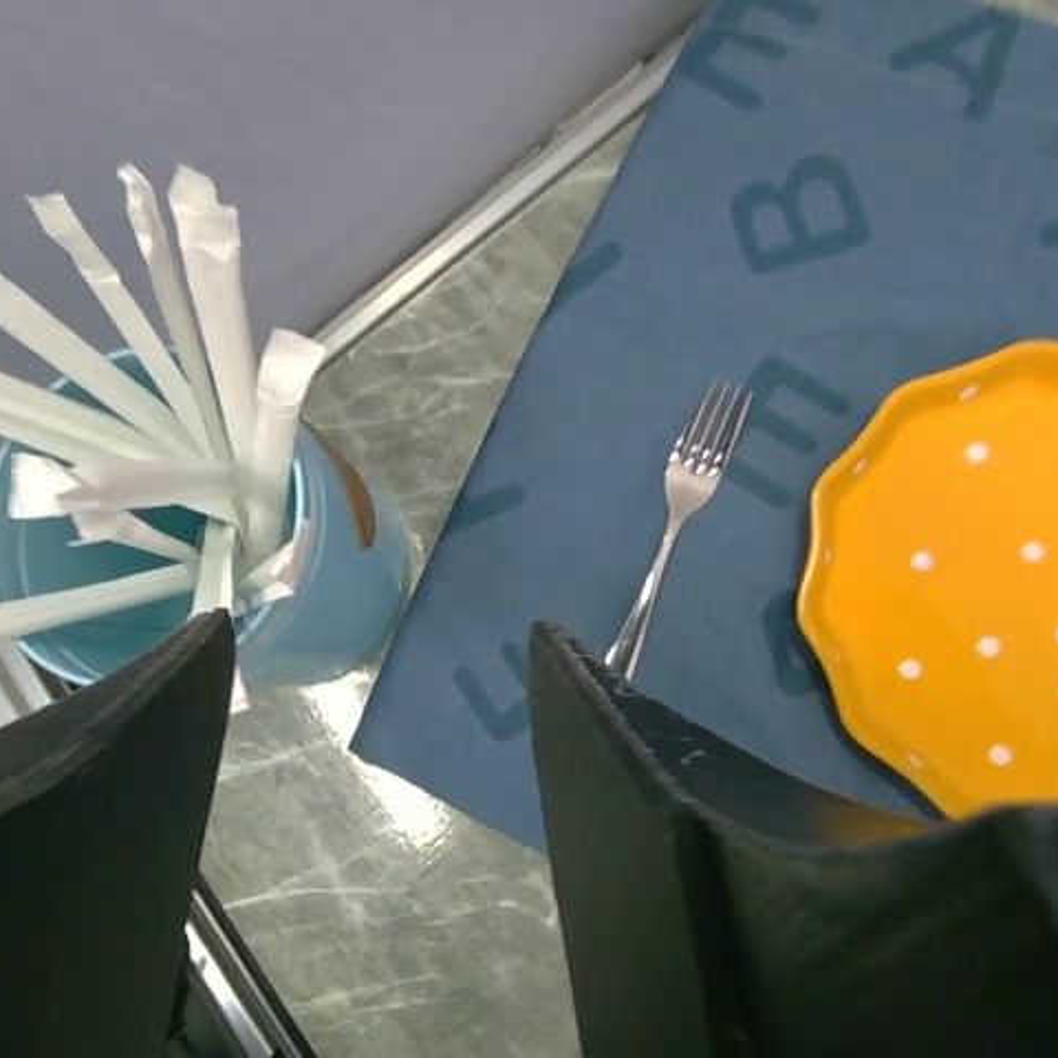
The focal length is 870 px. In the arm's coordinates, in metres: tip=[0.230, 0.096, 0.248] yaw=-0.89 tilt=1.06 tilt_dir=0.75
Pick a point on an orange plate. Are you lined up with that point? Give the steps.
Orange plate: pixel (962, 578)
Where the gripper would land if lowered vertically: (473, 670)
Gap right in the picture ≈ 0.197 m
Gap up in the picture ≈ 0.037 m
Picture right, in the arm's axes = (cos(yaw), sin(yaw)) = (cos(-0.89), sin(-0.89)) = (0.629, -0.777)
Picture up, in the arm's axes = (-sin(yaw), cos(yaw)) = (0.777, 0.629)
Move = gap right × picture right + gap up × picture up = 0.197 × (0.629, -0.777) + 0.037 × (0.777, 0.629) = (0.153, -0.130) m
Target = tip + move = (0.230, 0.096) + (0.153, -0.130) = (0.383, -0.034) m
Distance to move = √(0.153² + (-0.130)²) = 0.201 m
Lined up (within 0.02 m)? 0.201 ≥ 0.02, so no
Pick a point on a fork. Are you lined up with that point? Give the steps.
Fork: pixel (704, 450)
Where the gripper would land if lowered vertically: (473, 670)
Gap right in the picture ≈ 0.100 m
Gap up in the picture ≈ 0.095 m
Picture right, in the arm's axes = (cos(yaw), sin(yaw)) = (cos(-0.89), sin(-0.89)) = (0.629, -0.777)
Picture up, in the arm's axes = (-sin(yaw), cos(yaw)) = (0.777, 0.629)
Move = gap right × picture right + gap up × picture up = 0.100 × (0.629, -0.777) + 0.095 × (0.777, 0.629) = (0.137, -0.018) m
Target = tip + move = (0.230, 0.096) + (0.137, -0.018) = (0.367, 0.078) m
Distance to move = √(0.137² + (-0.018)²) = 0.138 m
Lined up (within 0.02 m)? 0.138 ≥ 0.02, so no
